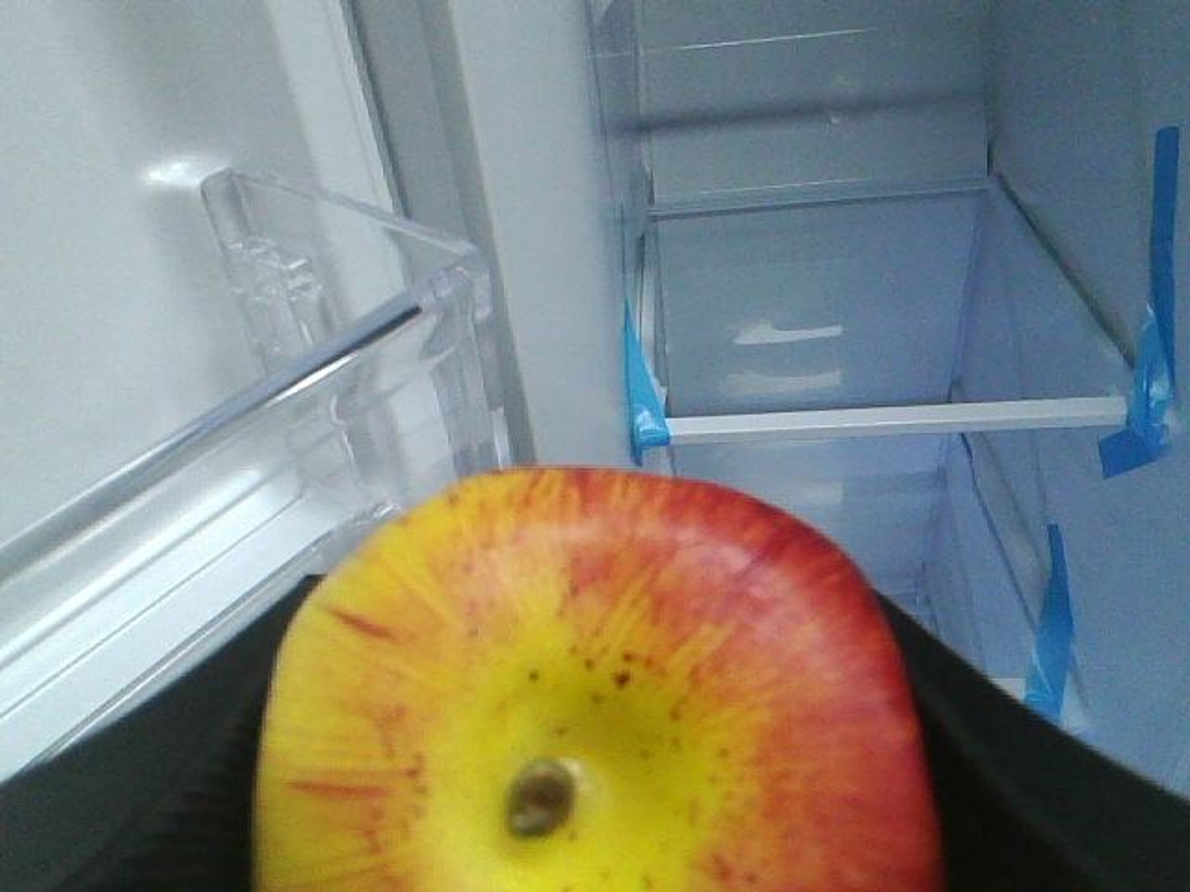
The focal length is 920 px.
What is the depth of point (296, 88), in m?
0.242
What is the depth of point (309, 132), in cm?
24.7
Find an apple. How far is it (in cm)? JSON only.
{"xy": [595, 688], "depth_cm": 8.2}
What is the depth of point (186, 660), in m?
0.261
